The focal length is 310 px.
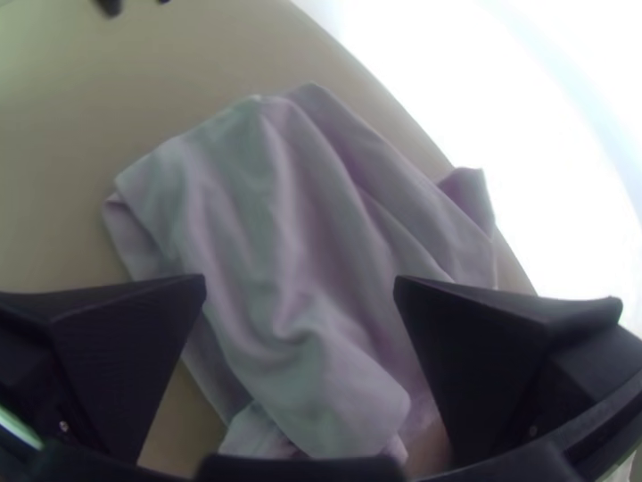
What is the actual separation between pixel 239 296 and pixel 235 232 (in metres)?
0.037

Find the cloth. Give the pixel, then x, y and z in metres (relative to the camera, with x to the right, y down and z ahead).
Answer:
(283,223), at (-0.021, -0.010, 0.170)

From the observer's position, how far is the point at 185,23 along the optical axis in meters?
0.302

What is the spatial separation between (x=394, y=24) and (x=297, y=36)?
0.821 ft

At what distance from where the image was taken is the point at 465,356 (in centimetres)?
6.8

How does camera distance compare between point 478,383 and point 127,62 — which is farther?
point 127,62

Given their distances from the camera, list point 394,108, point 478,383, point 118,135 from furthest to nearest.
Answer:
1. point 394,108
2. point 118,135
3. point 478,383

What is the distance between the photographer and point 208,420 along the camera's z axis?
0.588 ft

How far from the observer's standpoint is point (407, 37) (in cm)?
47.3

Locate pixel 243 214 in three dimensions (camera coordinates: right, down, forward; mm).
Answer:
(-45, -15, 175)

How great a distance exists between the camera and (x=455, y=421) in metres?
0.070

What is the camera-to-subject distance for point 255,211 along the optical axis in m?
0.174

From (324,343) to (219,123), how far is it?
0.172 metres

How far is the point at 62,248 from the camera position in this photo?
180mm

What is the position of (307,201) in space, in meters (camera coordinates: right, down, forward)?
(-0.009, -0.025, 0.192)

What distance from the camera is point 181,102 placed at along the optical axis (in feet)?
0.849

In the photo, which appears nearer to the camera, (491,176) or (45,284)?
(45,284)

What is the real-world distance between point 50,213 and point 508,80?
65.0cm
